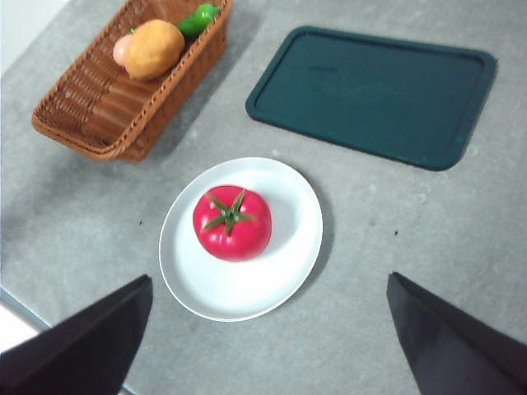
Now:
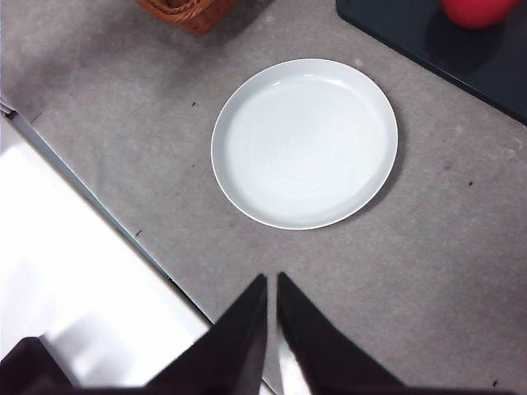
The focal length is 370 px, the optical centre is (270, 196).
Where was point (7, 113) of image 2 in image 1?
out of view
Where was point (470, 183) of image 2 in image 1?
[396, 233]
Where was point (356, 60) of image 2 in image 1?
[273, 151]
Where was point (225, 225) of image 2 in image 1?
[186, 332]
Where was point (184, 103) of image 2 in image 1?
[131, 224]
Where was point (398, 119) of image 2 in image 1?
[319, 192]
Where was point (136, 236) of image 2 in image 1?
hidden
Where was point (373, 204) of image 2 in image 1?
[317, 274]
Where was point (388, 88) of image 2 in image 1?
[305, 168]
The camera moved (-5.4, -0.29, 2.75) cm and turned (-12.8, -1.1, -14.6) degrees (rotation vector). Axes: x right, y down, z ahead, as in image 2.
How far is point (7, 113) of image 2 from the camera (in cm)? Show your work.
In image 1: out of view, so can't triangulate
Estimated depth: about 48.3 cm
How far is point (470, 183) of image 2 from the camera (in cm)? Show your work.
In image 1: (396, 233)
Lens distortion: small
Without the rotation = (396, 233) rotated by (12.8, 1.1, 14.6) degrees = (400, 182)
Shift in x = 400 - 470 = -70 px
Pixels from centre = 400 - 270 = 130 px
Depth = (focal length * move right - pixels from centre * move ahead) / shift = (370 * (-5.4) - 130 * 2.75) / (-70) = (-1998 - 357.5) / (-70) = -2355.5 / (-70) = 33.6 cm
